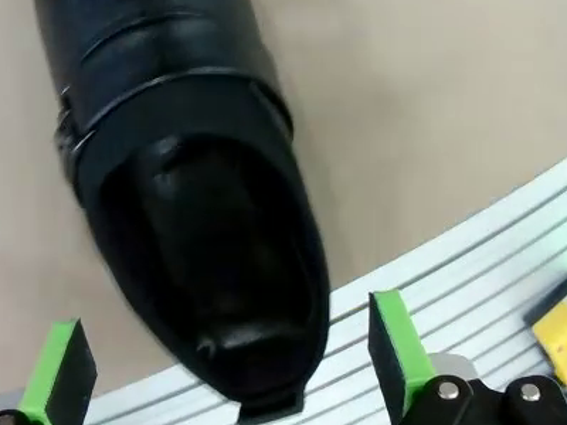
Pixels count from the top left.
**Question:** Determine whether the spot at pixel (x=37, y=282) or the spot at pixel (x=289, y=143) is closer to the camera.
**Answer:** the spot at pixel (x=289, y=143)

**Question:** Determine whether the spot at pixel (x=220, y=97) or the spot at pixel (x=4, y=118) is closer to the camera.
**Answer:** the spot at pixel (x=220, y=97)

**Question:** Determine whether the spot at pixel (x=316, y=112) or the spot at pixel (x=155, y=145) is closer to the camera.
**Answer:** the spot at pixel (x=155, y=145)

**Question:** The spot at pixel (x=301, y=57) is less than 0.5 metres from camera, true?
**Answer:** yes

**Question:** Report the point-to-point distance between the spot at pixel (x=289, y=143) and the spot at pixel (x=301, y=57).
**Answer:** about 0.085 metres

